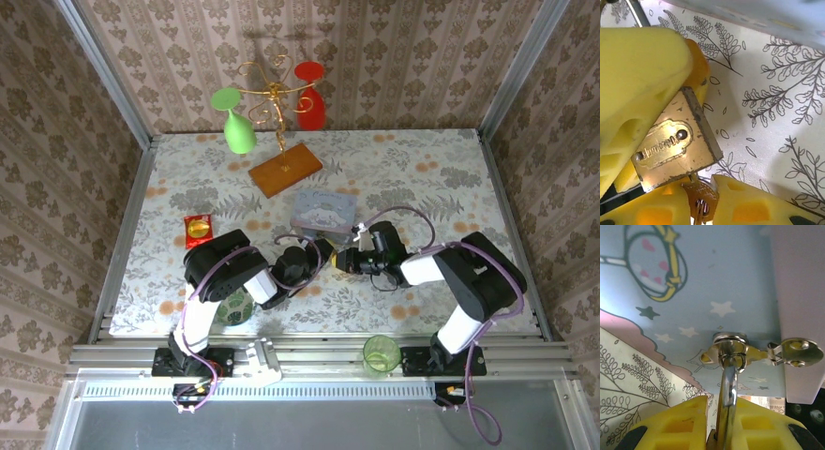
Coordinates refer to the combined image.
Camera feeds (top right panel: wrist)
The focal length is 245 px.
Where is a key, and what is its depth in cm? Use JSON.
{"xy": [699, 198], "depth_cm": 8.1}
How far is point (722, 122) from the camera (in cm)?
10.3
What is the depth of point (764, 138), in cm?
8.8
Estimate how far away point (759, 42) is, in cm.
9.2
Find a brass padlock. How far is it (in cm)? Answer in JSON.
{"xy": [674, 147], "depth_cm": 7.5}
